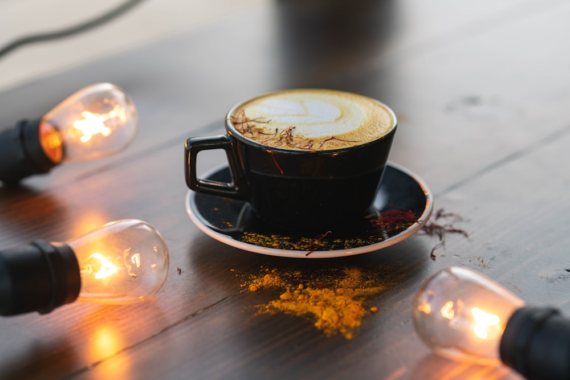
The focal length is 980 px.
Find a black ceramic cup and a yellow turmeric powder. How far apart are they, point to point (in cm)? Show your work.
Black ceramic cup: pixel (296, 174), depth ≈ 54.9 cm
Yellow turmeric powder: pixel (320, 297), depth ≈ 52.7 cm
Gap in the image plane ≈ 6.8 cm
Depth gap = 54.9 - 52.7 = 2.2 cm
Straight-line distance = sqrt(gap in the image plane^2 + depth gap^2) = sqrt(6.8^2 + 2.2^2) = 7.1 cm
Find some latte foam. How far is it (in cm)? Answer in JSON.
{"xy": [312, 119], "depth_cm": 58.2}
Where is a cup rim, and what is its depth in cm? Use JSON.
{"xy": [295, 151], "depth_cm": 54.1}
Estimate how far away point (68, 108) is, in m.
0.661
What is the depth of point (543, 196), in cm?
62.4
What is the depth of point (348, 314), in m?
0.512
